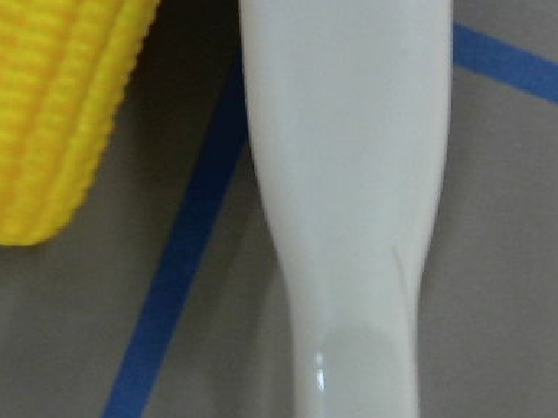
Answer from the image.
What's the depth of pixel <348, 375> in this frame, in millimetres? 111
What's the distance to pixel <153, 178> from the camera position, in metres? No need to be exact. 0.17
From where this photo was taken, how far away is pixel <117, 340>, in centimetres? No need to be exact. 18
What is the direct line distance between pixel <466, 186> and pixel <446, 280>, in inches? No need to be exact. 1
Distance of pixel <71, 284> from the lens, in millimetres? 175
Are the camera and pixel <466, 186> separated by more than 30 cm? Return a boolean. False
